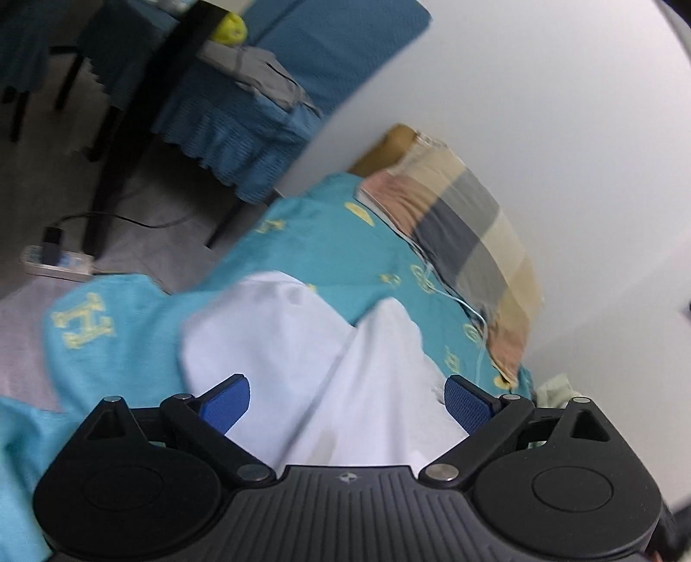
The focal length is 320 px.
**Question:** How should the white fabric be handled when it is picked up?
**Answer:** It should be pinched gently at a raised fold and lifted slowly, so that the sheet beneath it is not caught as well.

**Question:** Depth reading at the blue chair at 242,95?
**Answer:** Around 55.1 centimetres.

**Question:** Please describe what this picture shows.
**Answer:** A black gripper with blue pads is positioned in front of white fabric on a bed with a teal, yellow-patterned sheet, with a checked pillow against the wall and blue-covered chairs in the background.

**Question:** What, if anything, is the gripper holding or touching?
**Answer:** The white fabric is between the gripper's open fingers, but it is not clear whether they are touching it.

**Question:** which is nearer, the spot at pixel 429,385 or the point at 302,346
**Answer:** The closer one is the point at 302,346.

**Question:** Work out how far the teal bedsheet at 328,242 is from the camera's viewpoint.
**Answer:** That's 45.4 centimetres.

